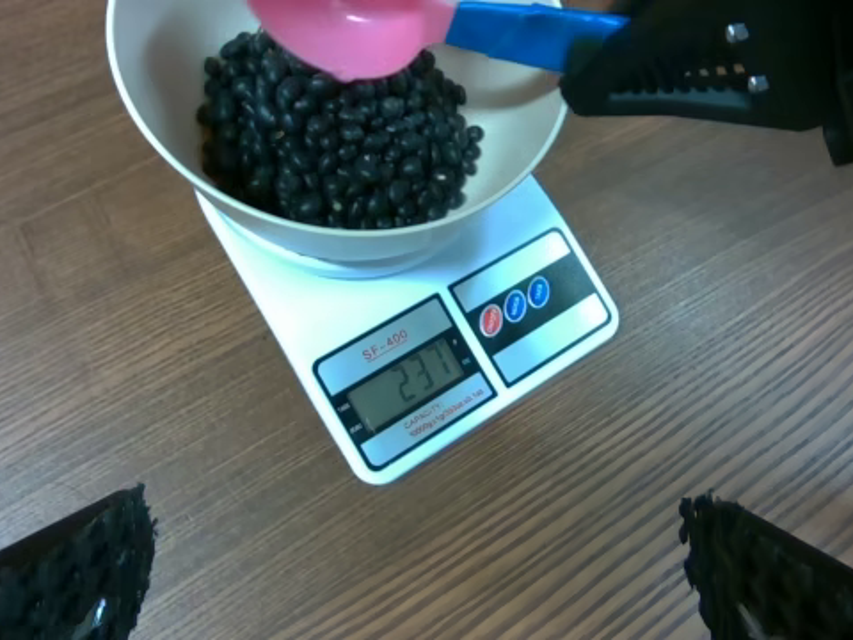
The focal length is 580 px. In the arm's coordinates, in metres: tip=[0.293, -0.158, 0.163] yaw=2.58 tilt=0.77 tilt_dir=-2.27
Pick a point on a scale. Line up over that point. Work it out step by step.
Scale: at (548, 338)
Where the gripper would land: (379, 510)
Offset right in the picture ≈ 0.078 m
Offset up in the picture ≈ 0.080 m
Picture right, in the arm's axes = (cos(yaw), sin(yaw)) = (cos(2.58), sin(2.58)) = (-0.846, 0.533)
Picture up, in the arm's axes = (-sin(yaw), cos(yaw)) = (-0.533, -0.846)
Move = offset right × picture right + offset up × picture up = 0.078 × (-0.846, 0.533) + 0.080 × (-0.533, -0.846) = (-0.109, -0.026) m
Target = tip + move = (0.293, -0.158) + (-0.109, -0.026) = (0.184, -0.184) m
Distance to move = √((-0.109)² + (-0.026)²) = 0.112 m
Lined up before moving (within 0.02 m)? 0.112 ≥ 0.02, so no
